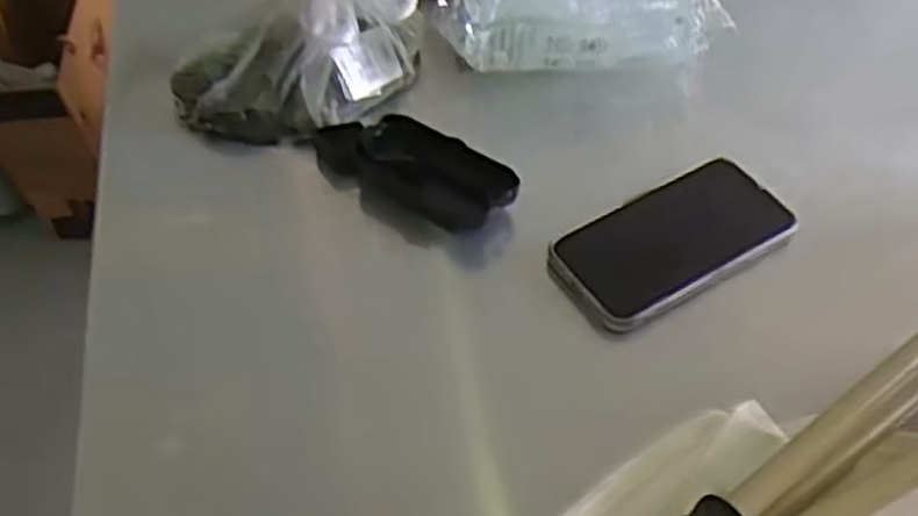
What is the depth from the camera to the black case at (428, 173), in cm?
60.0
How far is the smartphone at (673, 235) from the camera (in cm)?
55.9
